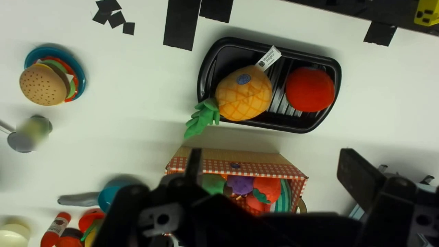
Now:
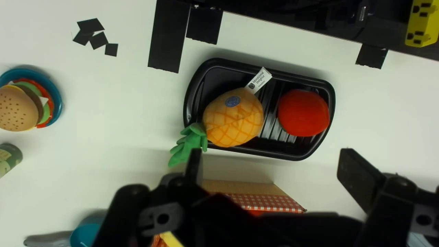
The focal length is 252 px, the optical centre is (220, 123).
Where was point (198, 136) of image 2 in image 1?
[211, 111]
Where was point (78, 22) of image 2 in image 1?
[97, 2]
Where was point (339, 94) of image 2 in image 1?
[345, 71]
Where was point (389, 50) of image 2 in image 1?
[397, 28]
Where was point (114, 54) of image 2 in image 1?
[131, 32]
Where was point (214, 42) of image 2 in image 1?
[227, 21]
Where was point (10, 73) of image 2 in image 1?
[37, 52]
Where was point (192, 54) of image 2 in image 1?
[205, 33]
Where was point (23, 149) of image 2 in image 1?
[52, 120]
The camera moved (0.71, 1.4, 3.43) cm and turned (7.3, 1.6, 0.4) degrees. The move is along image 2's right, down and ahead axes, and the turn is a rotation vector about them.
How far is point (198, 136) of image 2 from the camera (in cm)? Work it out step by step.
In image 1: (211, 111)
Lens distortion: small
With the camera's turn undone = (211, 111) rotated by (-7.3, -1.6, -0.4) degrees = (204, 143)
Disparity in y = 143 - 136 = 7 px, too small to triangulate
Depth: about 40.0 cm
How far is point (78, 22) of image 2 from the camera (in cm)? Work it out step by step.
In image 1: (97, 2)
Lens distortion: small
With the camera's turn undone = (97, 2) rotated by (-7.3, -1.6, -0.4) degrees = (94, 39)
Disparity in y = 39 - 22 = 17 px
Pixels from centre = 39 - 123 = -84 px
Depth = (focal length * move down - pixels from centre * move ahead) / disparity = (252 * 1.4 - (-84) * 3.43) / 17 = (352.8 - (-288.12)) / 17 = 640.92 / 17 = 37.7 cm
